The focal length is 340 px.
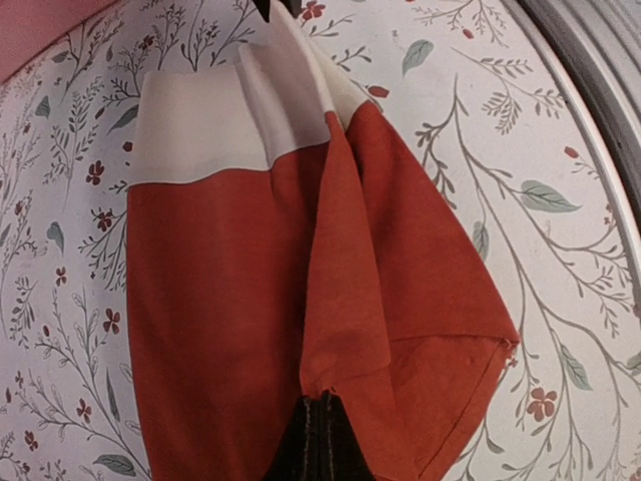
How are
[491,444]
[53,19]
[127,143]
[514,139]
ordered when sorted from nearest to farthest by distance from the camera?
[491,444], [514,139], [127,143], [53,19]

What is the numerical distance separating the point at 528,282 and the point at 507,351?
0.103ft

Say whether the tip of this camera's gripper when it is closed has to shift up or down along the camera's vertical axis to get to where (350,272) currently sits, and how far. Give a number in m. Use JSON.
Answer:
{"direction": "up", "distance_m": 0.038}

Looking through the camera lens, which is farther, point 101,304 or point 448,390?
point 101,304

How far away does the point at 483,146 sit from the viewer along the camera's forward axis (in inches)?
5.70

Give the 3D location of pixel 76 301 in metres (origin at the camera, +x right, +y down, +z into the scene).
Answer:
(-0.143, 0.039, 0.165)

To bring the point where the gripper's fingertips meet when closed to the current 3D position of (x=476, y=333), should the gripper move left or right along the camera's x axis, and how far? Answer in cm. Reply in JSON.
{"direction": "right", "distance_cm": 6.3}

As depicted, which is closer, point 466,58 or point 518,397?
point 518,397

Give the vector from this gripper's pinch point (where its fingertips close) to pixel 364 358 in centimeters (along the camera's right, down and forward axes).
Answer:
(1.7, -0.6, 2.8)

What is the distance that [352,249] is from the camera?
12.6cm

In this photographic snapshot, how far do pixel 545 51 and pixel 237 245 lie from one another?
224 millimetres

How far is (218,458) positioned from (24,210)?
221 mm

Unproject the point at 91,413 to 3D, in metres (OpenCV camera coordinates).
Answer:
(-0.131, 0.102, 0.149)

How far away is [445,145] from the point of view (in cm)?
14.8

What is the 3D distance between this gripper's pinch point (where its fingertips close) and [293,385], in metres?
0.040

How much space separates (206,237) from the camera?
5.86 inches

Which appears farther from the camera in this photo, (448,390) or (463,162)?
(463,162)

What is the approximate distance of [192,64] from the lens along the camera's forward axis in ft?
0.609

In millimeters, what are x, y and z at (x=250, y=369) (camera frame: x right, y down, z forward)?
(-28, 55, 133)

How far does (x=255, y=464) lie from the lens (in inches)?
4.97

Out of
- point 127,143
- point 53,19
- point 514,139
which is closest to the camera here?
point 514,139

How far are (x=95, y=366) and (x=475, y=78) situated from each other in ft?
0.848

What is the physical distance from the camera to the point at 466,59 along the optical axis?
0.512 ft

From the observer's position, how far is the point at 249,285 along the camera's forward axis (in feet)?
0.458

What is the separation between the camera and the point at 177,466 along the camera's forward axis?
12.8 centimetres

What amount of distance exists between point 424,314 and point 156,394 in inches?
4.96

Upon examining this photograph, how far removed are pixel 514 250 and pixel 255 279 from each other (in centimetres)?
11.3
